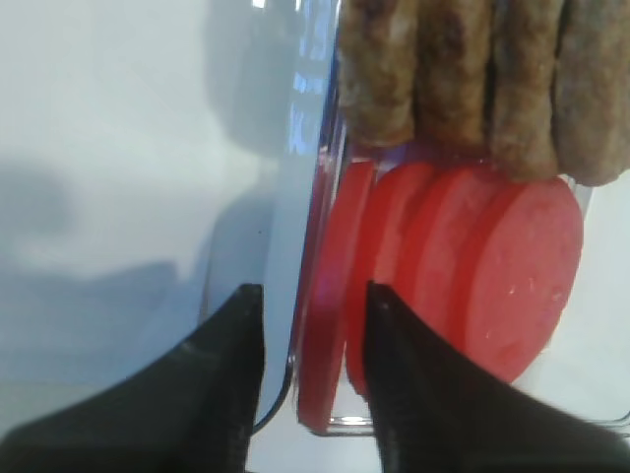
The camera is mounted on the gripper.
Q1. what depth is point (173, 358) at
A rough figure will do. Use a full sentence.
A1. The estimated depth of point (173, 358) from the camera is 8cm.

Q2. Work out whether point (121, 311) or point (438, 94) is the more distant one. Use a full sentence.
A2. Depth comparison of point (121, 311) and point (438, 94): the farther is point (121, 311).

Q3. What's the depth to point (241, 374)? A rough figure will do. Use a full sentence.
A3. The camera is separated from point (241, 374) by 9cm.

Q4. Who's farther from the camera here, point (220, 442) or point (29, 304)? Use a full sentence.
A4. Of the two, point (220, 442) and point (29, 304), the farther is point (29, 304).

